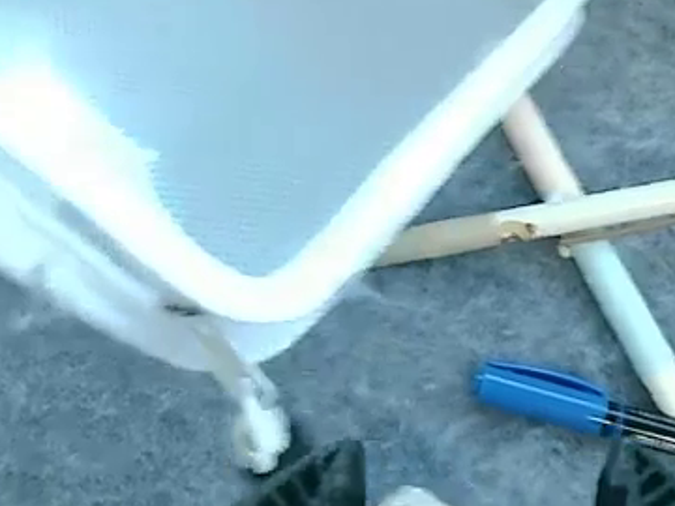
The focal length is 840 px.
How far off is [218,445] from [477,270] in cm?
9.8

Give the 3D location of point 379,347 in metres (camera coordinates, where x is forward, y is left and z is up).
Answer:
(0.266, -0.013, -0.030)

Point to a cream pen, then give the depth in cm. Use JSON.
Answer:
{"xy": [563, 218], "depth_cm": 25.5}

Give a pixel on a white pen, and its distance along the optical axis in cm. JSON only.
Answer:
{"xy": [608, 291], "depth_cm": 25.7}

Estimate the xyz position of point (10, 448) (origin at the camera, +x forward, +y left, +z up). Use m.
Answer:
(0.269, 0.099, -0.060)

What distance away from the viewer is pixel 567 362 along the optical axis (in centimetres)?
25.8

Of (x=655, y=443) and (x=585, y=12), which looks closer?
(x=655, y=443)

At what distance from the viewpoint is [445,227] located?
0.265 m

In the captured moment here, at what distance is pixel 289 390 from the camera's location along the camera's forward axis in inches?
10.42

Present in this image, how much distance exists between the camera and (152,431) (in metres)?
0.266

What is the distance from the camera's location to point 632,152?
0.917 feet

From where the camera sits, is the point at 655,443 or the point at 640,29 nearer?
the point at 655,443

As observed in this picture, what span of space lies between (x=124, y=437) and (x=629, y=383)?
157mm

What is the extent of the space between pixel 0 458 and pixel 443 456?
0.135 metres

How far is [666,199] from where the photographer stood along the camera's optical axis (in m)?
0.249

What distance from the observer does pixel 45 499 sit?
0.863 feet

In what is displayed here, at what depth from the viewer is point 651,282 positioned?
0.264 metres

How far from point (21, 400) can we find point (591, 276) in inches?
7.18
